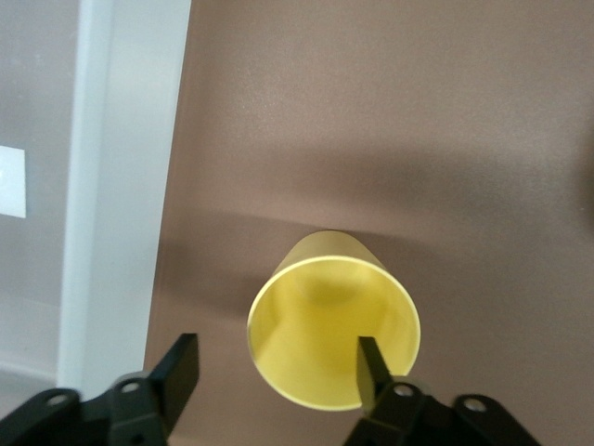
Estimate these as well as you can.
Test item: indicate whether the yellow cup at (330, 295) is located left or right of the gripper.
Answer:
right
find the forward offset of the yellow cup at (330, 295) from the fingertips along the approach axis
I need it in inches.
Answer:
roughly 3.0 in
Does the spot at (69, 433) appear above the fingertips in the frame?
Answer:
no
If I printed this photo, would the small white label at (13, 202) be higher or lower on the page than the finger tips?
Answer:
higher
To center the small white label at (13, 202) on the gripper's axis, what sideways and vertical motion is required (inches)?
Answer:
left: 7.1 in; up: 2.8 in
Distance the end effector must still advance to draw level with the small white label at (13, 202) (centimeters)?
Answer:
roughly 7.9 cm
